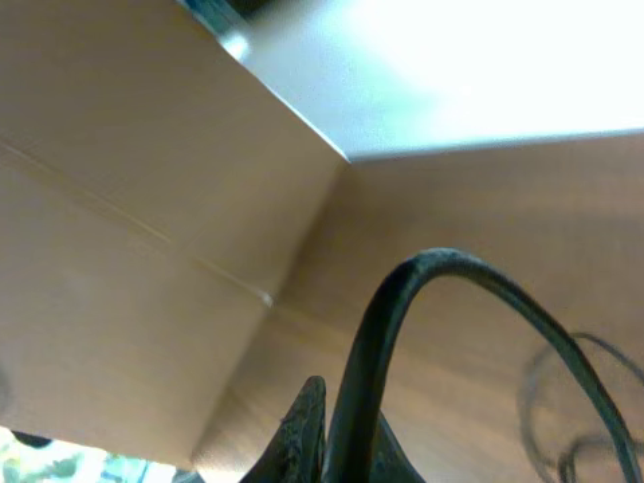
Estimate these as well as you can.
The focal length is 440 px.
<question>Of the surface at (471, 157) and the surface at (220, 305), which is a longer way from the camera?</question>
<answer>the surface at (220, 305)</answer>
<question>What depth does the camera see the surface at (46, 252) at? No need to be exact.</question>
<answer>around 766 mm</answer>
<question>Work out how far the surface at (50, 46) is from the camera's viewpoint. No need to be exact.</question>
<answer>around 745 mm</answer>
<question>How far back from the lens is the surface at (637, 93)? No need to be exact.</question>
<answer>around 562 mm</answer>
